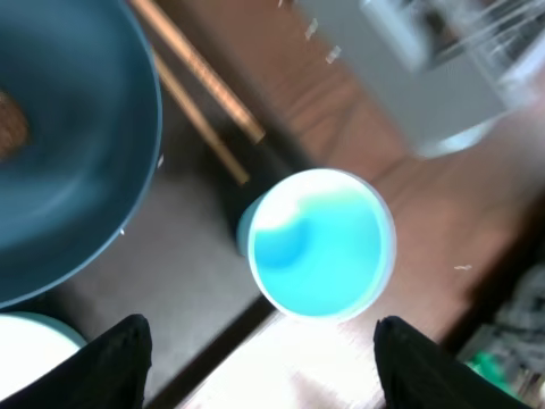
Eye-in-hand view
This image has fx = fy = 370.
Estimate how far from the lens the chopsticks seen at (x=210, y=81) is. Answer in inches. Return JSON.
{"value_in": 10}
Tell me the distance between the camera and the blue plate seen at (x=14, y=194). Answer in inches. Return JSON.
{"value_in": 9}
distance from camera to the small blue cup seen at (x=320, y=241)? Answer in inches. Return JSON.
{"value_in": 10}
Less than 7 inches between the lens and point (x=269, y=134)? Return JSON.
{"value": false}
Farther one, point (x=537, y=232) or point (x=58, y=309)? Return JSON.
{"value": "point (x=537, y=232)"}
Tell me the depth offset from point (x=31, y=274) to point (x=328, y=115). Answer in inches. Return JSON.
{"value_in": 3}
Say how far the chopsticks seen at (x=210, y=81) is from the blue plate seen at (x=14, y=194). Answer in inches. Return JSON.
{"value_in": 6}
